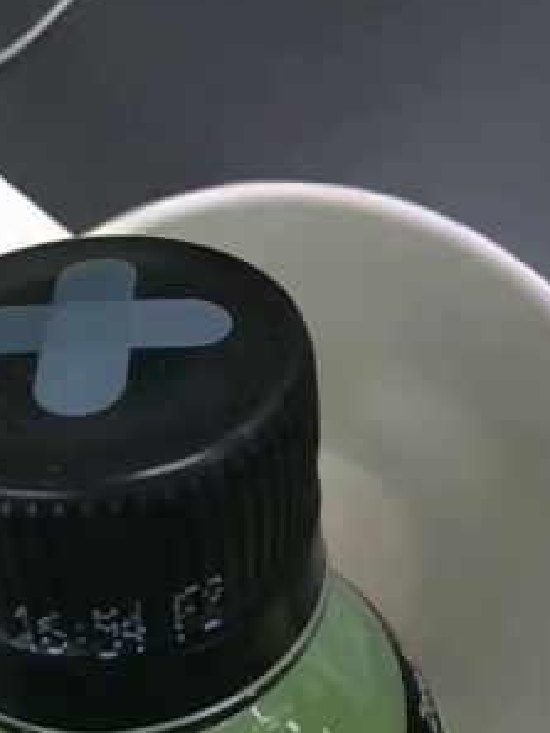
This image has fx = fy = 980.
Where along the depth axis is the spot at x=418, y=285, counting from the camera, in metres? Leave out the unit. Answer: 0.302
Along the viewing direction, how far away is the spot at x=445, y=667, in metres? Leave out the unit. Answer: 0.383
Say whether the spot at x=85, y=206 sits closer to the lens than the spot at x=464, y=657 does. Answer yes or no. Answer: no
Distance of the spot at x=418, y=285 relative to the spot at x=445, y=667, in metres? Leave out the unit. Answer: 0.167
